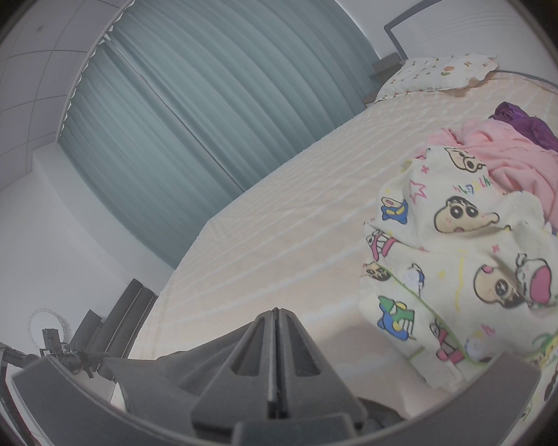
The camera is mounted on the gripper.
How much further away from here is point (325, 258) than point (331, 310)? Use a full sentence.
How much farther point (325, 258) is than point (331, 310) from the camera: 7.3cm.
Give an estimate of the distance between point (331, 310) and point (274, 132). Use a full sentence.
Going straight from point (331, 310) to point (274, 132) covers 139.1cm.
If I'm looking through this camera, how far away is point (240, 90)? Use a full sentence.
From the lens, point (240, 90) is about 108.8cm away.
What's the camera's distance to point (280, 112)? Use a full sentence.
The depth at point (280, 112) is 119.1cm.
camera to point (274, 132) distance pls
Use a full sentence.
From the look of it, point (274, 132) is 127.1cm from the camera.
